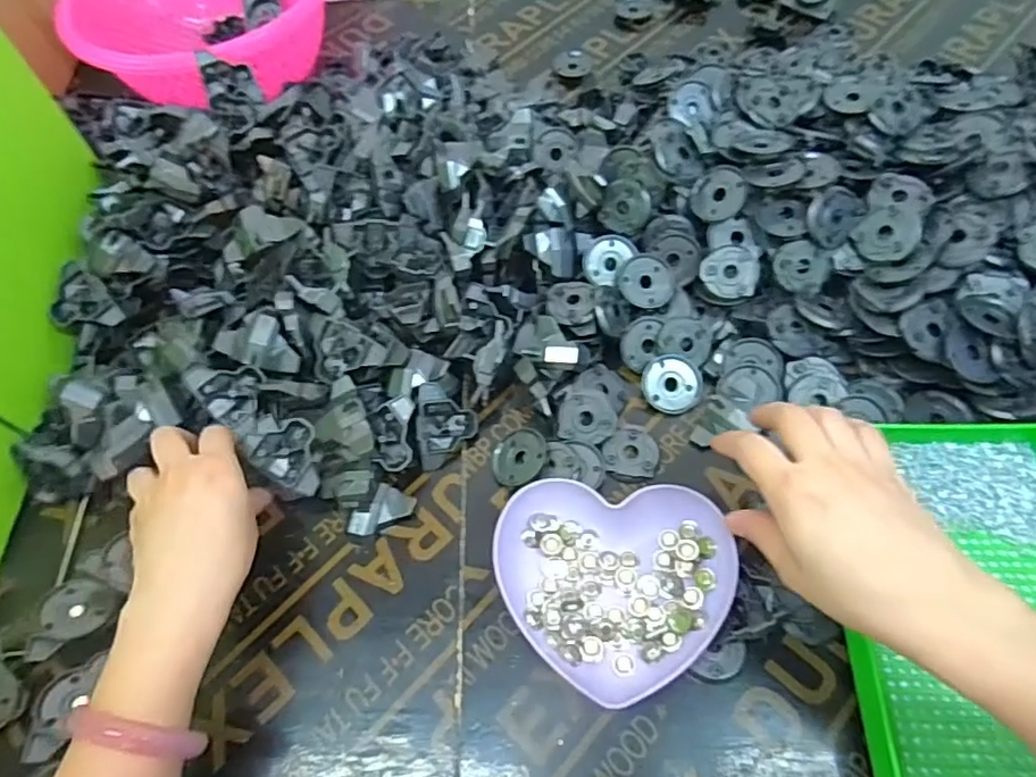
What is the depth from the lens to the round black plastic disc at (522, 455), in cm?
47.2
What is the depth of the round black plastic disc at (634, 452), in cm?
47.2
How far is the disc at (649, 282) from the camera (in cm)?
51.8
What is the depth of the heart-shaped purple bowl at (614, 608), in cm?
41.7
